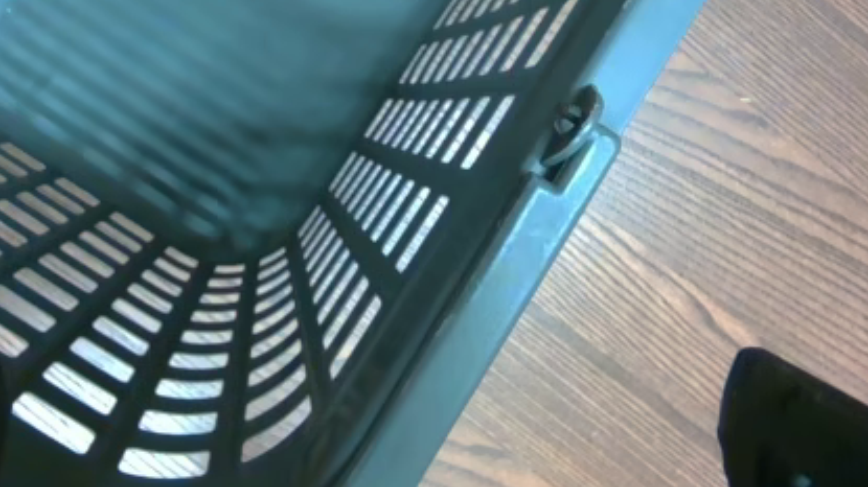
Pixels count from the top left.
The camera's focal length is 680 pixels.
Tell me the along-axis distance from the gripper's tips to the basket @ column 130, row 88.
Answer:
around 30.8 centimetres
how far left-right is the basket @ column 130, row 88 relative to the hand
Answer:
13.4 centimetres to the left
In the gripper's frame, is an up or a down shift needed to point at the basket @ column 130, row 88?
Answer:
down
